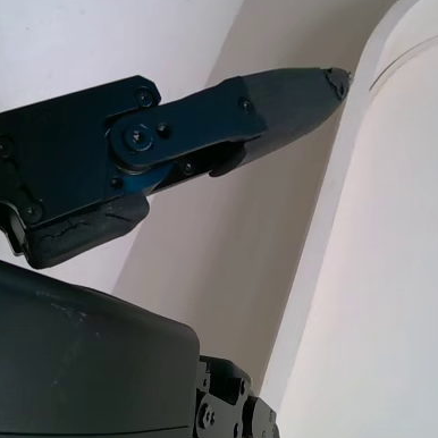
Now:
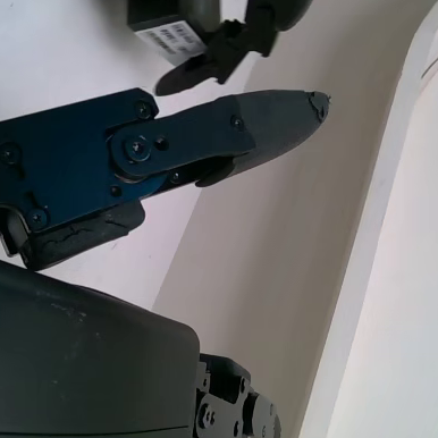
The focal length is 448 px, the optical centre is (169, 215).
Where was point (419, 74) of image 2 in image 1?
[368, 86]
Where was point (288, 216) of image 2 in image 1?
[243, 220]
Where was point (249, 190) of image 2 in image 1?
[205, 194]
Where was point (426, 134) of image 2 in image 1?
[376, 143]
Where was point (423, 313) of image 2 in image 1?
[372, 315]
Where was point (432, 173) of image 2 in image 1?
[382, 180]
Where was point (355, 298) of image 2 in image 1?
[304, 300]
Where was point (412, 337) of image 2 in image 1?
[361, 338]
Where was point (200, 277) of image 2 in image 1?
[156, 280]
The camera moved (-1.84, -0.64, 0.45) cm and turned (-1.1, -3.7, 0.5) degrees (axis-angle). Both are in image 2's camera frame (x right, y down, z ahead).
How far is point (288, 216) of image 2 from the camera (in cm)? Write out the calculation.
In image 1: (243, 220)
Lens distortion: small
Without the rotation = (243, 220) rotated by (1.1, 3.7, -0.5) degrees = (273, 211)
Parallax in x = 273 - 288 = -15 px
Pixels from centre = 273 - 169 = 104 px
Depth = (focal length * move right - pixels from centre * move ahead) / parallax = (448 * (-1.84) - 104 * 0.45) / (-15) = (-824.32 - 46.8) / (-15) = -871.12 / (-15) = 58.1 cm
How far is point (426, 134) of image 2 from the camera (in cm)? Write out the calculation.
In image 1: (376, 143)
Lens distortion: small
Without the rotation = (376, 143) rotated by (1.1, 3.7, -0.5) degrees = (412, 130)
Parallax in x = 412 - 426 = -14 px
Pixels from centre = 412 - 169 = 243 px
Depth = (focal length * move right - pixels from centre * move ahead) / parallax = (448 * (-1.84) - 243 * 0.45) / (-14) = (-824.32 - 109.35) / (-14) = -933.67 / (-14) = 66.7 cm
